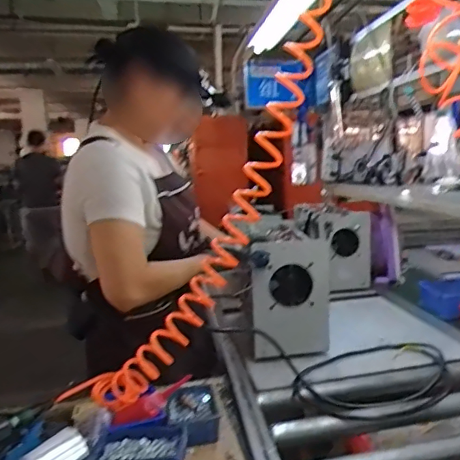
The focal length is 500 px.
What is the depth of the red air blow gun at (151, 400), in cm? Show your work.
Opposite edges: (118, 426), (190, 375)
Actual size ≈ 15.5 cm
Size in the image = √((190 − 118)² + (426 − 375)²) = 88 px
Distance from the camera = focal length × actual size ÷ size in the image = 500 × 15.5 ÷ 88 = 88.1 cm
